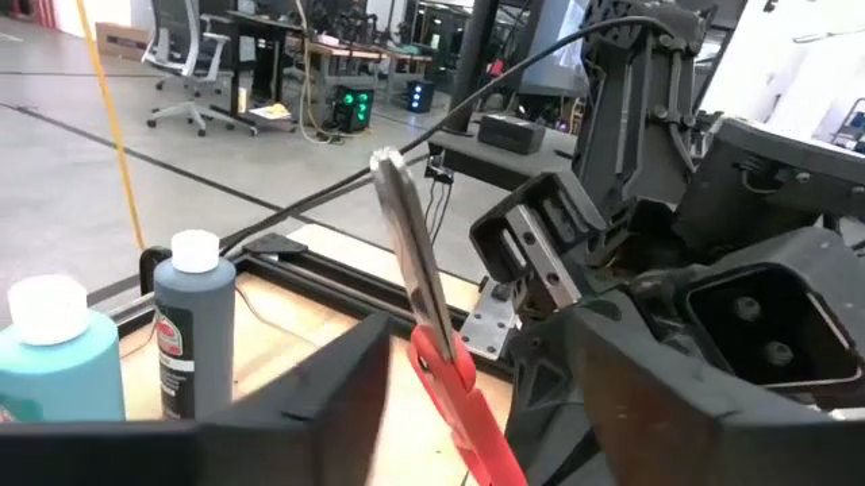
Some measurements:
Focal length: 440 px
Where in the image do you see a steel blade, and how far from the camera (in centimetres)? (410,257), 8.4 centimetres
